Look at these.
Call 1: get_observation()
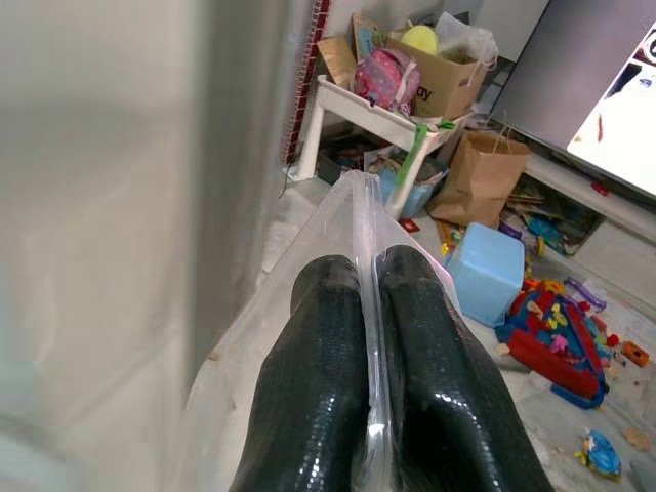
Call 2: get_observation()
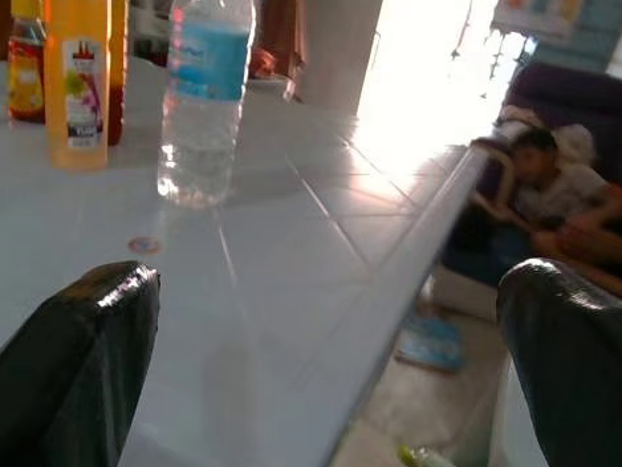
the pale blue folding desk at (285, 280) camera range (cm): 37.8
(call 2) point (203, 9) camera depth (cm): 40.9
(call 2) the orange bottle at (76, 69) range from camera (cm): 44.4
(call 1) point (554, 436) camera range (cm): 104.6
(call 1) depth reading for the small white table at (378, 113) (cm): 139.4
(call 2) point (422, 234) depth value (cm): 52.7
